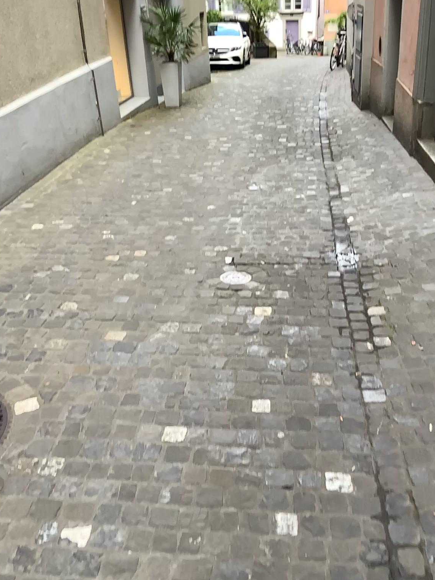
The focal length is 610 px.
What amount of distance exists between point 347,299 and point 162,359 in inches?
43.0

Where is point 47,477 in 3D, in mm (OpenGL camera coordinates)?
(-590, -652, -2129)

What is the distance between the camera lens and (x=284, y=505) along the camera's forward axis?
196 cm

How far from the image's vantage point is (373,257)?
3.71m

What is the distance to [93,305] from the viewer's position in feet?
10.9

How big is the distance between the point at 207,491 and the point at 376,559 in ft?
1.90

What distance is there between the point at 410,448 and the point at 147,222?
2.77 metres

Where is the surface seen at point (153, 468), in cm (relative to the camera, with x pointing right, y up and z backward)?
(-23, -63, -214)

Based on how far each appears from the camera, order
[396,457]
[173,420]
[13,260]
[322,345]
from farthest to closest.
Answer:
[13,260] > [322,345] > [173,420] > [396,457]

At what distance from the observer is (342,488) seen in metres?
2.02

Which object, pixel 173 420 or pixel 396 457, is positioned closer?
pixel 396 457

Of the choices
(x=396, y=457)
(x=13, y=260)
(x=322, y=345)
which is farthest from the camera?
(x=13, y=260)

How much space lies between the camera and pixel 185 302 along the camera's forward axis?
130 inches

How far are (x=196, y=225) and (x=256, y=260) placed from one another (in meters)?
0.74

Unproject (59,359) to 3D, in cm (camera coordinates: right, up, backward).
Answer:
(-73, -32, -283)

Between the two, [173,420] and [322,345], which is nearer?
[173,420]

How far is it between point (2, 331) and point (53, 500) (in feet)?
4.23

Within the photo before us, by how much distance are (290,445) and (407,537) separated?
0.53m

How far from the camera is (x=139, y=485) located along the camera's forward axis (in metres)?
2.07

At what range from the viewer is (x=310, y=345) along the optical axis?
2.87 metres

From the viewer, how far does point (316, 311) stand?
3174 mm

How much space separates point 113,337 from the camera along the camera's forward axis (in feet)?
9.84
